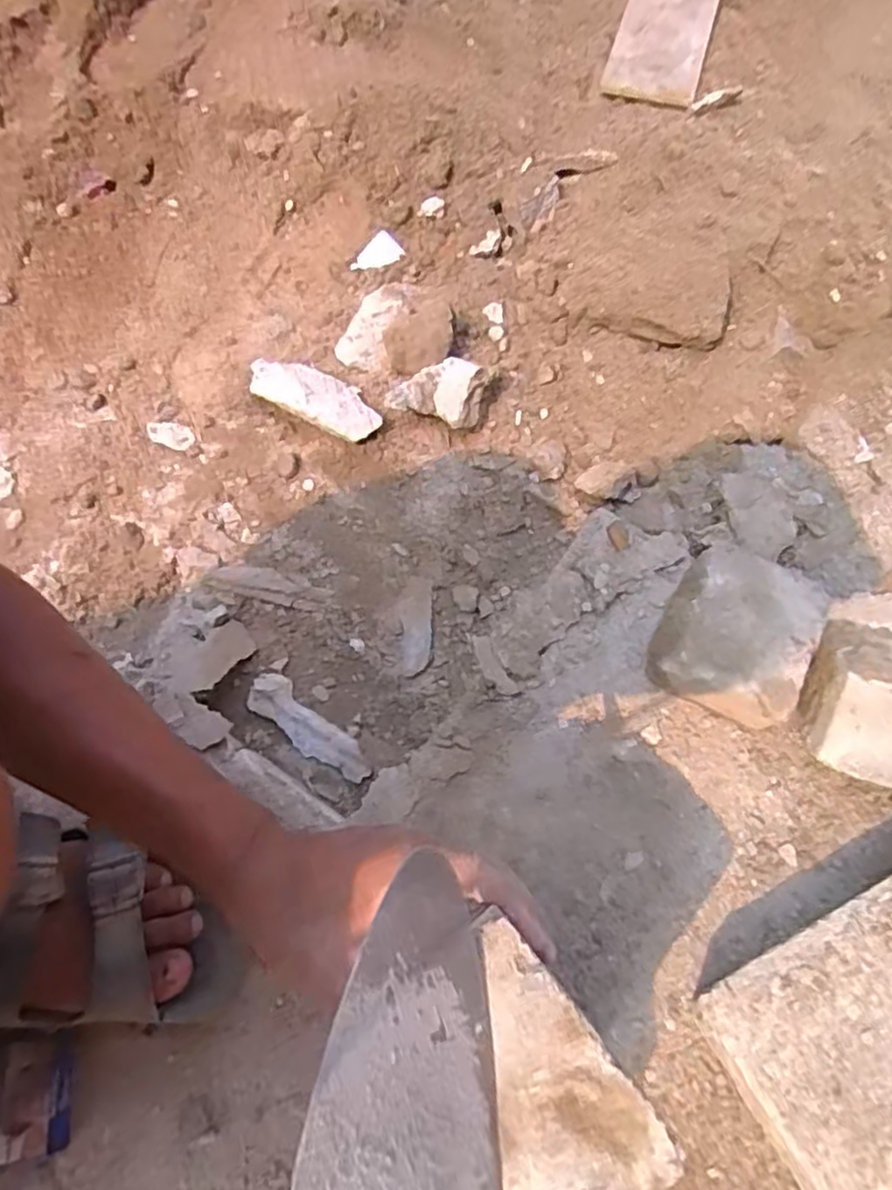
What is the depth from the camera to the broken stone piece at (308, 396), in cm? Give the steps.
Edges: (251, 365), (379, 429)
True span across the line of sight ≈ 13.5 cm
Apparent span = √((379 - 251)² + (429 - 365)²) = 143 px
Focal length ≈ 700 px
Depth = focal length · true span / apparent span = 700 · 13.5 / 143 = 66.1 cm
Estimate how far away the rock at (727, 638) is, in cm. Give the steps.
Edges: (776, 563), (710, 711)
True span across the line of sight ≈ 11.8 cm
Apparent span = √((776 - 710)² + (711 - 563)²) = 162 px
Depth = focal length · true span / apparent span = 700 · 11.8 / 162 = 51.0 cm
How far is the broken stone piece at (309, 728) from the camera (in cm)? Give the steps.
Edges: (253, 681), (368, 778)
True span across the line of sight ≈ 12.5 cm
Apparent span = √((368 - 253)² + (778 - 681)²) = 150 px
Depth = focal length · true span / apparent span = 700 · 12.5 / 150 = 58.3 cm
